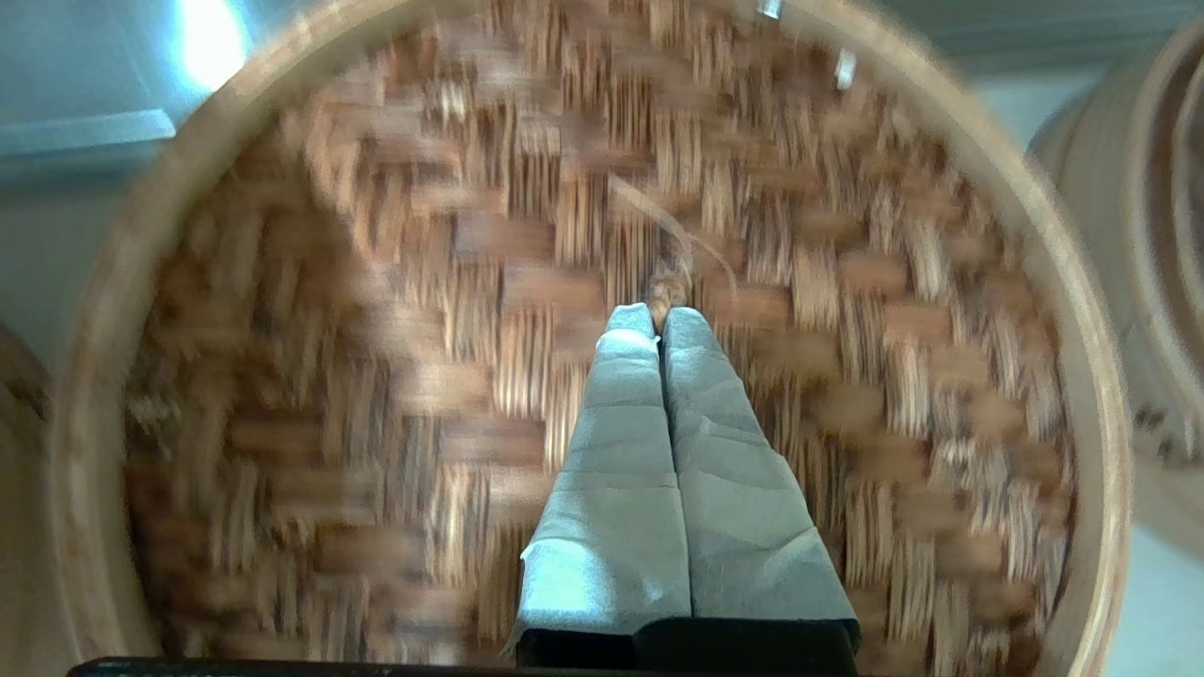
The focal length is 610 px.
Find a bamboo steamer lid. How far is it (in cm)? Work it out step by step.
Pixel: (390, 231)
Edge pixels: (79, 320), (1110, 343)
Size in pixels = sqrt((1110 - 79)**2 + (343 - 320)**2) = 1031 px
Actual size ~ 27.5 cm
Depth = focal length * actual size / size in pixels = 610 * 27.5 / 1031 = 16.3 cm
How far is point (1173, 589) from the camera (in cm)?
27.0
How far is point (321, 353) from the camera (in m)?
0.150
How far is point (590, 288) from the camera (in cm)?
15.9
